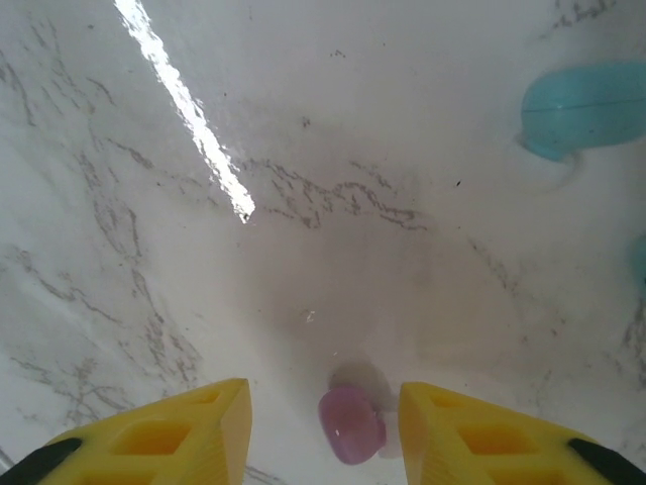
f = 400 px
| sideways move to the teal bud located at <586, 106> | right by 4.3 cm |
